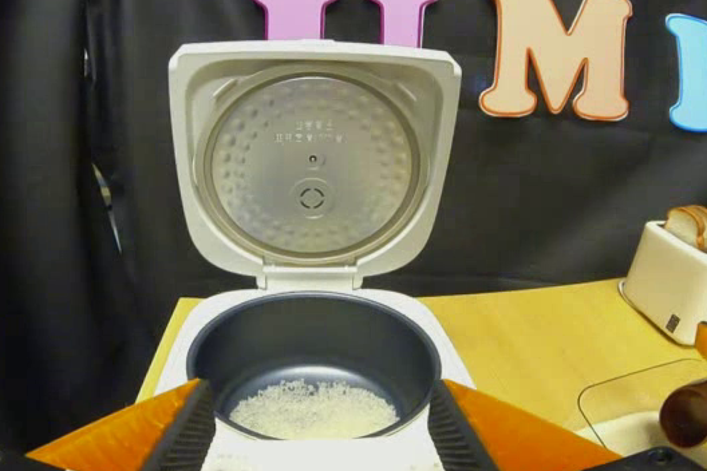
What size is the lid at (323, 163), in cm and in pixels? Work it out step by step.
True size ≈ 22.4 cm
Edge pixels: (176, 163), (446, 163)
Size in pixels = 446 − 176 = 270 px
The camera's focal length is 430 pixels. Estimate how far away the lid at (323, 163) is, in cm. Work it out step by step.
Distance = focal length × true size / size in pixels = 430 × 22.4 / 270 = 35.7 cm
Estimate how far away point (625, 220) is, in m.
0.705
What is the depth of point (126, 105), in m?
0.606
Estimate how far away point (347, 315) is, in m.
0.386
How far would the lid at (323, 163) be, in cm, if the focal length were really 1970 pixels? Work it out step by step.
Distance = focal length × true size / size in pixels = 1970 × 22.4 / 270 = 163.4 cm
